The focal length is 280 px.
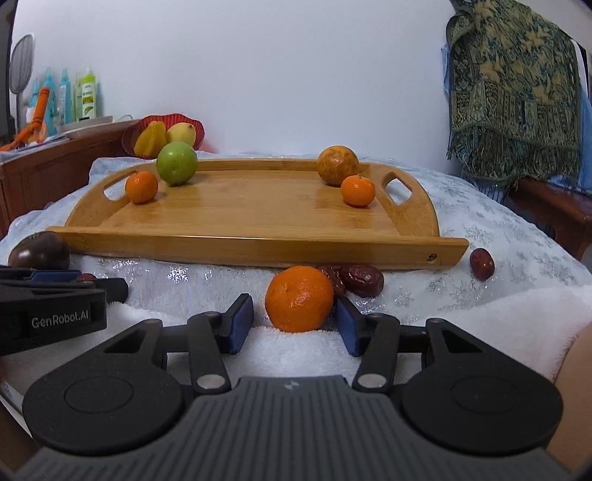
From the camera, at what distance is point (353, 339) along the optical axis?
100 millimetres

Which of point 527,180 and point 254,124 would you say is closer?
point 527,180

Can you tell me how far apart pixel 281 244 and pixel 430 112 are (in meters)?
0.742

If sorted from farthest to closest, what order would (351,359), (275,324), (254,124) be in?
(254,124), (275,324), (351,359)

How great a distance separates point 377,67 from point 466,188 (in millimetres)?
425

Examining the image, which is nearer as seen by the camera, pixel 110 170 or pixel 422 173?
pixel 110 170

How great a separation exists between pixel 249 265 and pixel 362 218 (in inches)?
4.72

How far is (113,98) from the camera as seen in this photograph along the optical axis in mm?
696

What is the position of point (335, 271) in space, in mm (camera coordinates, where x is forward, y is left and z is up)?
(185, -28, -23)

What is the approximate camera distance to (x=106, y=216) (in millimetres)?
254

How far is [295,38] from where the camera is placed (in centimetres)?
62.1

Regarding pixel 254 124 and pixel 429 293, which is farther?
pixel 254 124

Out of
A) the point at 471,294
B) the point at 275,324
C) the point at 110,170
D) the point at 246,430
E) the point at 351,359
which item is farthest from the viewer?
the point at 110,170

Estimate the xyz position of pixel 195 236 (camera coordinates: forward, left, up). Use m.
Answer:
(0.185, 0.068, 0.000)

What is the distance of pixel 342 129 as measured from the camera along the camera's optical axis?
72.8 centimetres

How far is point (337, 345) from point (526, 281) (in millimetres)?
199

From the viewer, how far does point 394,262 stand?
0.190 m

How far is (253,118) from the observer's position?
2.388 feet

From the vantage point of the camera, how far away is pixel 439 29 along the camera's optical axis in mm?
559

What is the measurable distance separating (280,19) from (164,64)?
37.1cm

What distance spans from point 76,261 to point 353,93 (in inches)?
29.12

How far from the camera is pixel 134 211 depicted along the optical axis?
0.895 ft

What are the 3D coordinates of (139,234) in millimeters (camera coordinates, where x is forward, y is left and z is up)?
(186, 116, 2)
